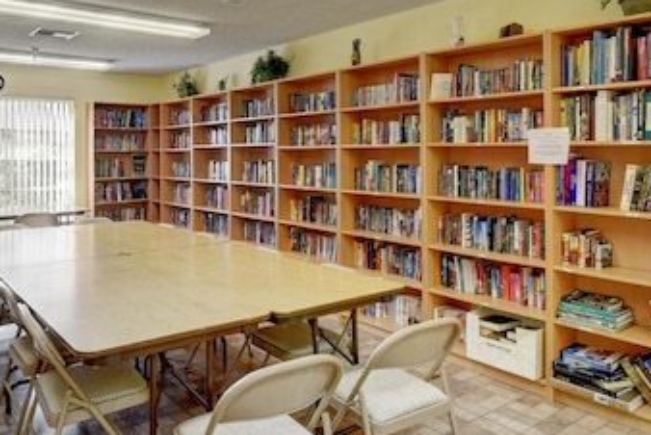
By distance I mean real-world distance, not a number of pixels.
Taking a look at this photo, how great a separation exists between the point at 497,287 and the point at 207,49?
12.2 feet

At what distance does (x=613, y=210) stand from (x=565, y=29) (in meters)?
1.03

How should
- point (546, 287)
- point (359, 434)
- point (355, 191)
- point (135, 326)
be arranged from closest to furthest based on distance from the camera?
point (135, 326), point (359, 434), point (546, 287), point (355, 191)

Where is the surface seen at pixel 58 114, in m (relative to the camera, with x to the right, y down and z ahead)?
(-3.50, -1.35, 6.59)

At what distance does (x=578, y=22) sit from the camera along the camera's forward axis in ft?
11.4

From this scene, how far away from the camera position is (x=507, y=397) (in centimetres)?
349

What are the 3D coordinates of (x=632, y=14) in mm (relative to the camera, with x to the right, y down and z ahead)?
(1587, -1087, 3033)

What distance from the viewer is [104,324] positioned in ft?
6.69

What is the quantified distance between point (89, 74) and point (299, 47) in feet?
10.3

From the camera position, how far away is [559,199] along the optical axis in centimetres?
344

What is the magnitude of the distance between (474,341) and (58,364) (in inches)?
106

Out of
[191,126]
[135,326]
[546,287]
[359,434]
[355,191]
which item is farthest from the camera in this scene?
[191,126]

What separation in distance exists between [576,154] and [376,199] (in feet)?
5.59

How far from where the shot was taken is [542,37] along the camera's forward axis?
3354 mm

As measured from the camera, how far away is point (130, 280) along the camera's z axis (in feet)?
9.03

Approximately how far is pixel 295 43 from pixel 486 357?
11.2 ft

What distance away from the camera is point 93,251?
3.55 meters

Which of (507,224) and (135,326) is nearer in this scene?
(135,326)

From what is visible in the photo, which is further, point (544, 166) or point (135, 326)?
point (544, 166)

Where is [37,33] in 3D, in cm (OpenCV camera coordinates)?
(-263, -167, 448)

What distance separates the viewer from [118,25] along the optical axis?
412cm

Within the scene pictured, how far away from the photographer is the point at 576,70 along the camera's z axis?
327 cm

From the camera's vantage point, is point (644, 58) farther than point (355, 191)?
No
